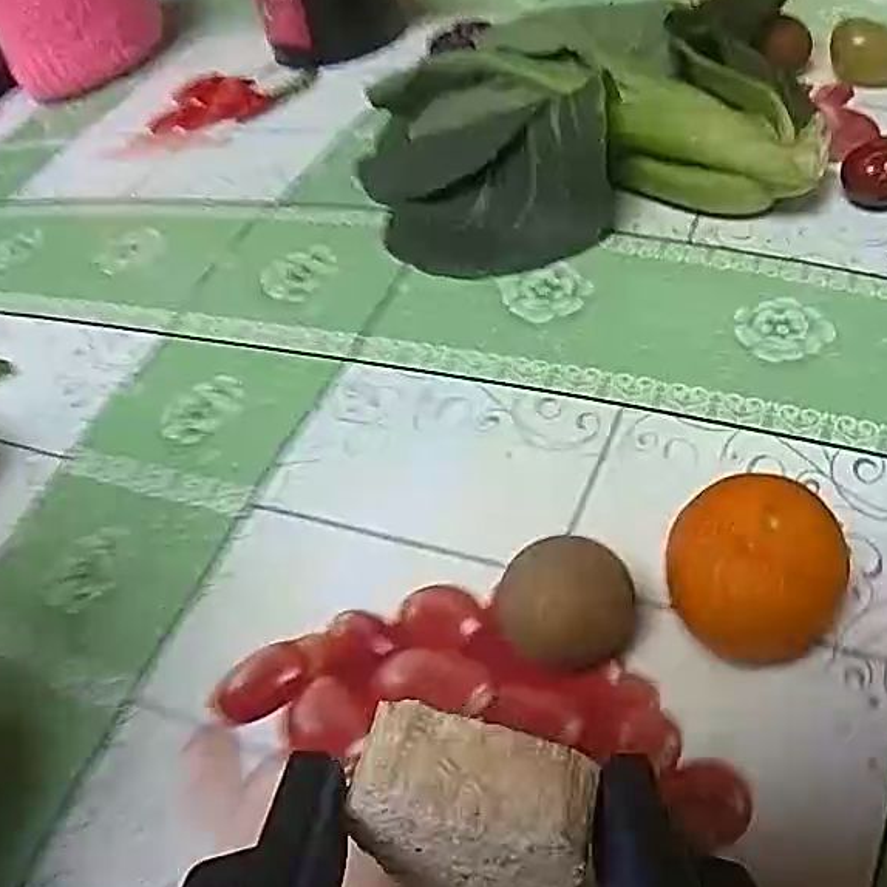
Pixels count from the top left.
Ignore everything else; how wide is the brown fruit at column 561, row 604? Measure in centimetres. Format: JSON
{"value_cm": 2.3}
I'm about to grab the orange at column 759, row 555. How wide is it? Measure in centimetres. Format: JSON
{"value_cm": 2.9}
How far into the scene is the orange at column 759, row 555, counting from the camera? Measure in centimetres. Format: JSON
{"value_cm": 14.1}
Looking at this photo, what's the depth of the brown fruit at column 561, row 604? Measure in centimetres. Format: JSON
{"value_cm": 15.1}
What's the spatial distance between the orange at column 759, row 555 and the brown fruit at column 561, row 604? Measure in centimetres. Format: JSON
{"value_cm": 3.2}
